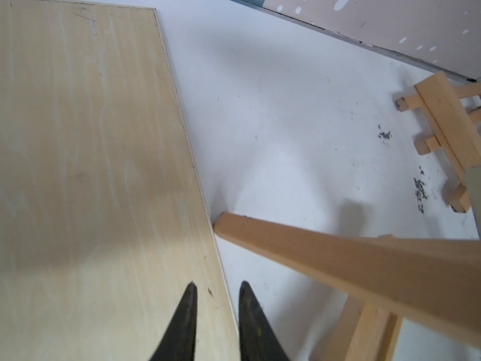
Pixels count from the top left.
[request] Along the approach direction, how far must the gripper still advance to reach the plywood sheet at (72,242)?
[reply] About 0.047 m.
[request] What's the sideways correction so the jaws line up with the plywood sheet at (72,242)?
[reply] Left 0.103 m.
